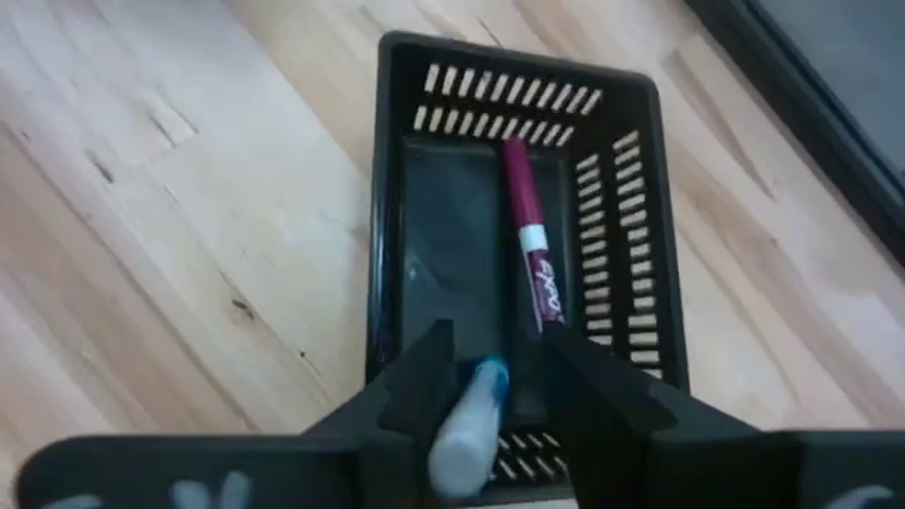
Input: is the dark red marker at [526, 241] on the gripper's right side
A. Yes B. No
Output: A. Yes
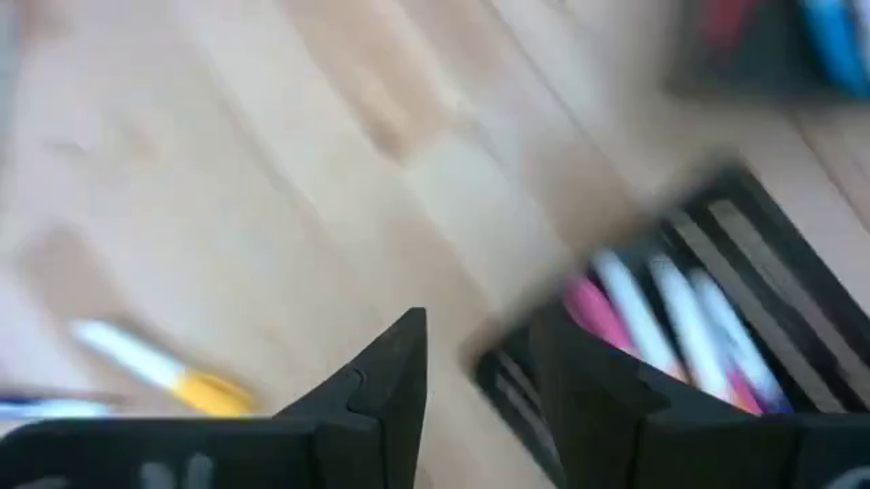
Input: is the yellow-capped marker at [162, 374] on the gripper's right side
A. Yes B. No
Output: B. No
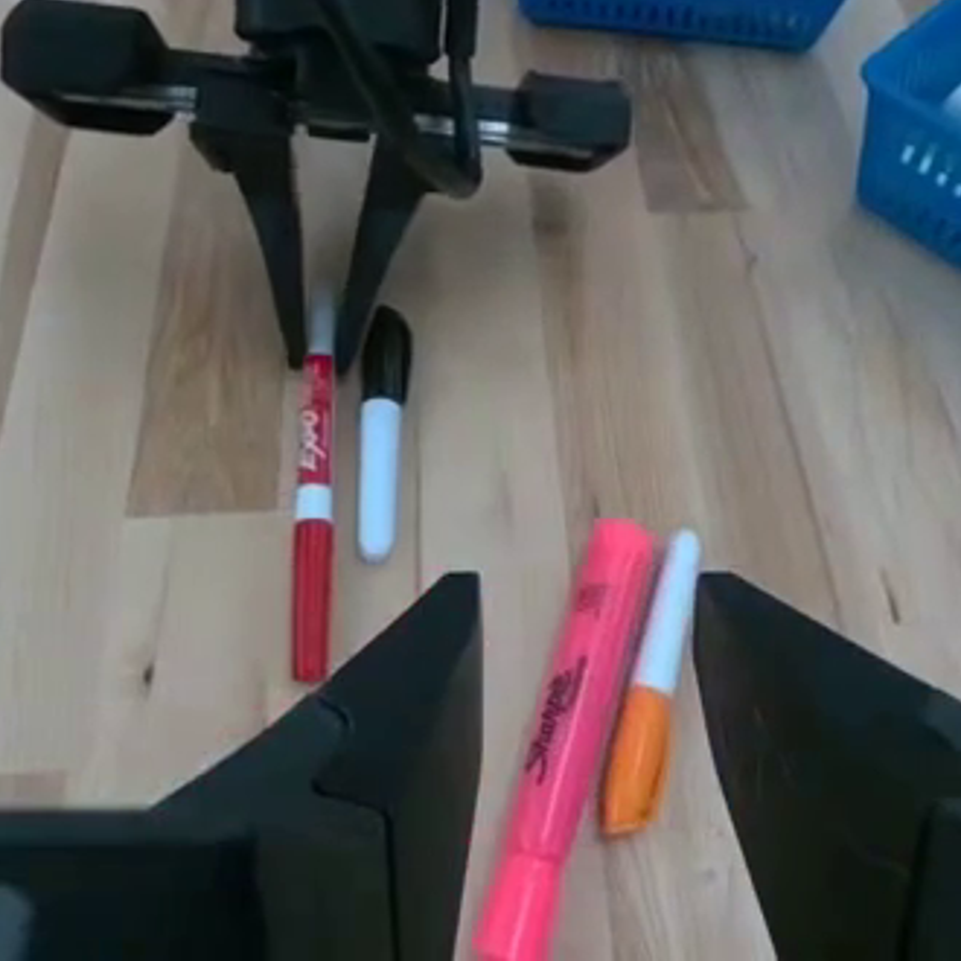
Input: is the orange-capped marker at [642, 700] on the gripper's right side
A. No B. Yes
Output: B. Yes
